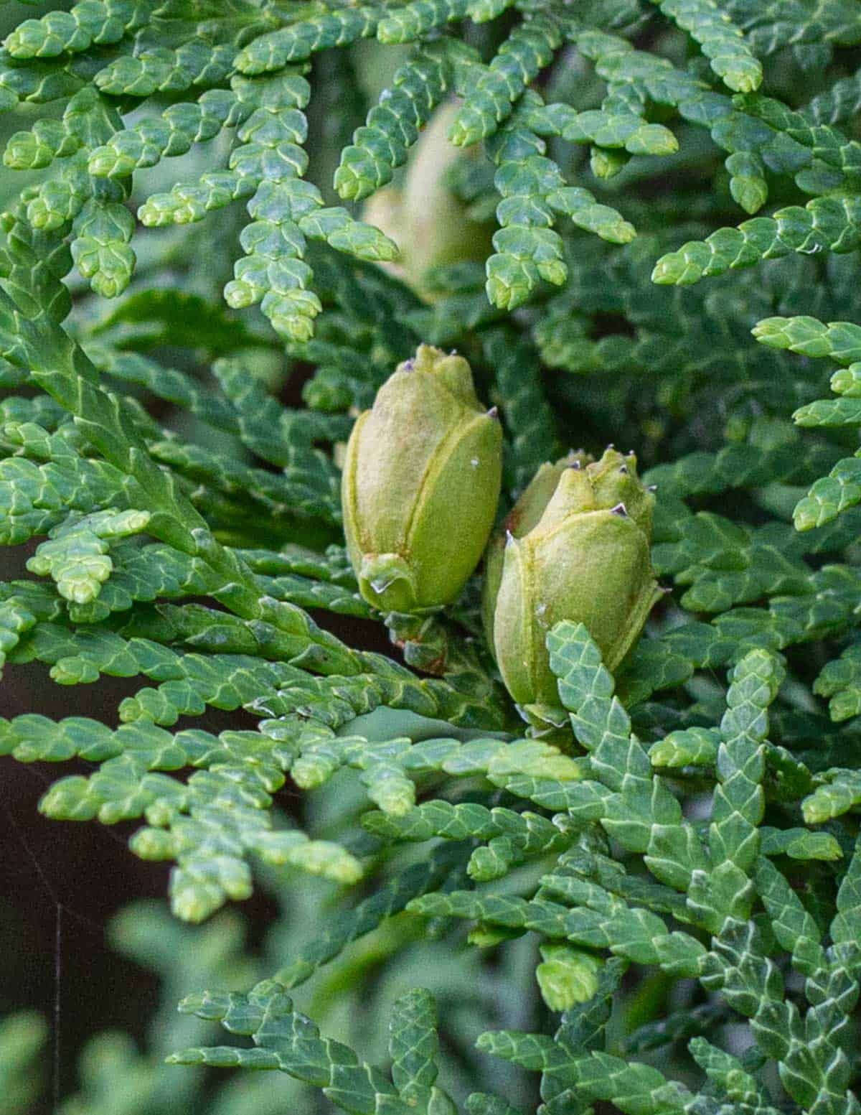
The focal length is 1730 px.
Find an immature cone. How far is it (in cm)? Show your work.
Location: (570, 570)
Opposite edges: (517, 701), (617, 454)
Apparent size = sqrt((617 - 517)**2 + (701 - 454)**2) = 266 px
True size ~ 1.1 cm
Depth = focal length * true size / apparent size = 1730 * 1.1 / 266 = 7.2 cm
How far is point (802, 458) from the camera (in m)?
0.091
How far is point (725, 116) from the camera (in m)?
0.080
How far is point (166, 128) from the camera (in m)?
0.078
